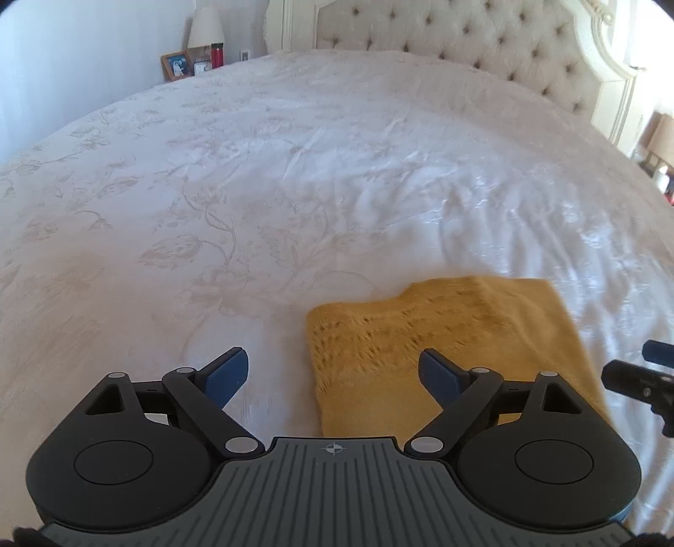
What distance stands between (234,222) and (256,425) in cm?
18.9

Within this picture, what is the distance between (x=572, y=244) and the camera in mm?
324

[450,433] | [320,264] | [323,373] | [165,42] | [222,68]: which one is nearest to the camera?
[450,433]

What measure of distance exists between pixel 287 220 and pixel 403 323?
151mm

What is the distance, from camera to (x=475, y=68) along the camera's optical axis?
0.858 m

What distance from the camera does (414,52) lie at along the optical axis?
1013mm

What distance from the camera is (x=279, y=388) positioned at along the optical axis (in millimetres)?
174

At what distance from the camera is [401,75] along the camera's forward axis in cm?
83.7

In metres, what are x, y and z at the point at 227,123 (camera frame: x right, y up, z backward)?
(-0.183, 0.276, -0.468)

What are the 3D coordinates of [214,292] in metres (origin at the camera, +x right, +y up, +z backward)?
(-0.087, -0.006, -0.218)

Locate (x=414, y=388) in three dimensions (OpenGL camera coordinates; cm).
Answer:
(4.4, -5.7, -16.2)

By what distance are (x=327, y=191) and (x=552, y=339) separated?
262 mm

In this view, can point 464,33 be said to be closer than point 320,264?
No

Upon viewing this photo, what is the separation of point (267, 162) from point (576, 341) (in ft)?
1.250

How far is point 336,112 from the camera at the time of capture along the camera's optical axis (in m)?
0.556

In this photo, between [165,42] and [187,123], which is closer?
[187,123]

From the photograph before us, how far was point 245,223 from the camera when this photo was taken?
0.280 meters

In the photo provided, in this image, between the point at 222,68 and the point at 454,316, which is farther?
the point at 222,68

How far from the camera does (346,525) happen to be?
4.1cm

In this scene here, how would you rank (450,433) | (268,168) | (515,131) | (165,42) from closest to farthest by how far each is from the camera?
(450,433) → (268,168) → (515,131) → (165,42)

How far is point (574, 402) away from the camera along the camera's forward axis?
0.219 feet

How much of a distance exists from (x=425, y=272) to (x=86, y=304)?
0.282 meters

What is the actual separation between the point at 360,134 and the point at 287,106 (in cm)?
19.9
